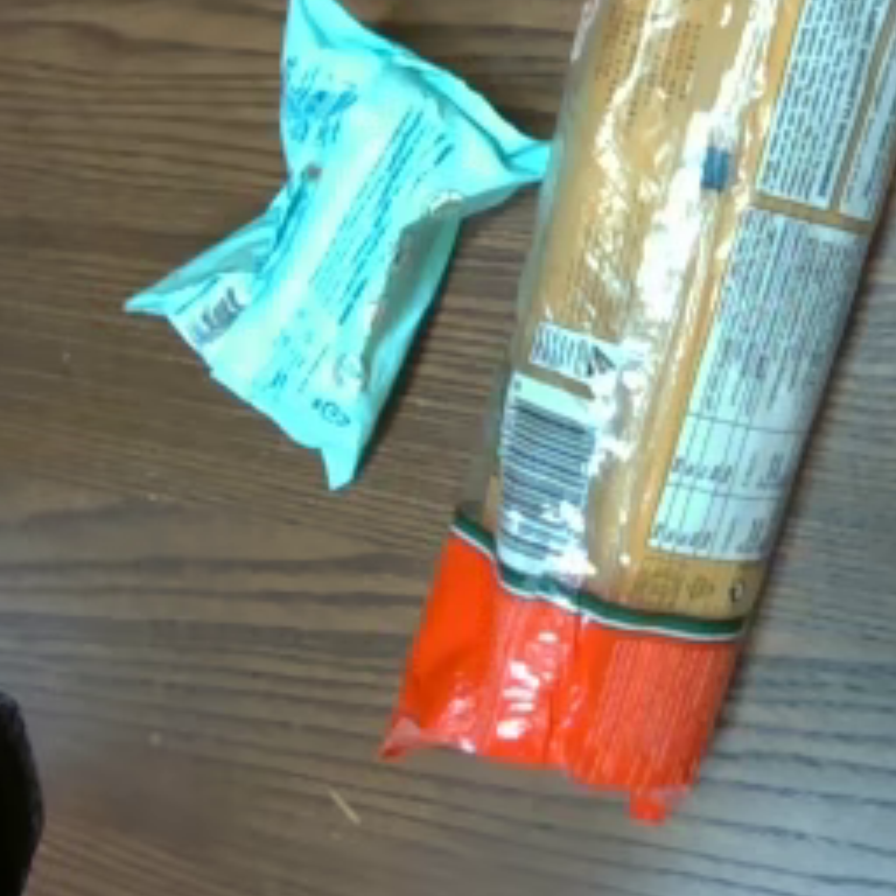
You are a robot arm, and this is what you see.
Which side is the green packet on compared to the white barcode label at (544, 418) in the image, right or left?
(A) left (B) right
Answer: (A) left
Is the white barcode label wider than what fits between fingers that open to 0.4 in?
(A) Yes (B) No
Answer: (A) Yes
